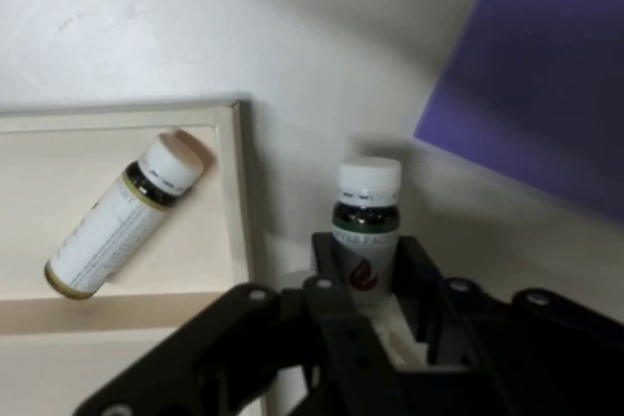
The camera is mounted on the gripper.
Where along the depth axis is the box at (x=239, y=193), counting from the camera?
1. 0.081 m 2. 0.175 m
2.
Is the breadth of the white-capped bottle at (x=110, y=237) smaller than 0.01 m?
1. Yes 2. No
2.
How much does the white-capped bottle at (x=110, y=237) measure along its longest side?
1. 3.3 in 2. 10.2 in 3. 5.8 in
1.
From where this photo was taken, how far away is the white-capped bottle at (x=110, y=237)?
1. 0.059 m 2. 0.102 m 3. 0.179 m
3.
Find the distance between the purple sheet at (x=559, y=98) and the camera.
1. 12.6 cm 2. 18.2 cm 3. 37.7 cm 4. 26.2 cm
2.
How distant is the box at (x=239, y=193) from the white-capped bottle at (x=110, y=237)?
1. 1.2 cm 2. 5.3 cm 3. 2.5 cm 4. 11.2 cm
2.
